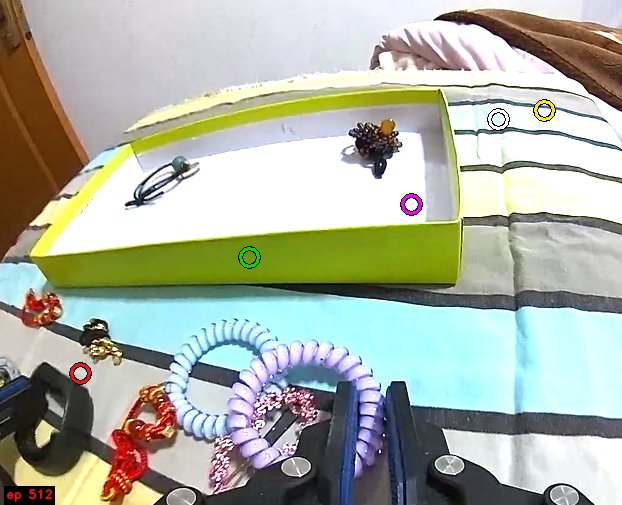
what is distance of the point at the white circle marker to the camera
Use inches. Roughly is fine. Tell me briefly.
About 10 inches.

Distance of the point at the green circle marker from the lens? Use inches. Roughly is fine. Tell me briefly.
6 inches.

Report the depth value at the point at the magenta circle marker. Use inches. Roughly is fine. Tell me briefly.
Depth: 8 inches.

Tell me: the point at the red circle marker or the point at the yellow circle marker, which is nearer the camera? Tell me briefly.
The point at the red circle marker, it seems.

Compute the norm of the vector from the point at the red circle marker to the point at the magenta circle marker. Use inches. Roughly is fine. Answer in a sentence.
It's about 8 inches.

